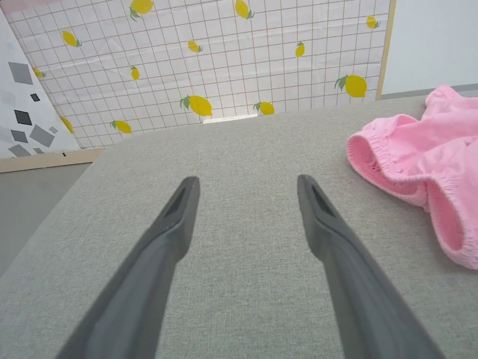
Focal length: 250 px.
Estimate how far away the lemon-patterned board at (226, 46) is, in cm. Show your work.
Actual size ≈ 125.7 cm
Opposite edges: (39, 79), (388, 19)
Size in the image = √((388 - 39)² + (79 - 19)²) = 354 px
Depth = focal length × actual size / size in the image = 250 × 125.7 / 354 = 88.8 cm
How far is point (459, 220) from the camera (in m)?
0.182
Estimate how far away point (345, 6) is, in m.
0.775
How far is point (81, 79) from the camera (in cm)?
92.2
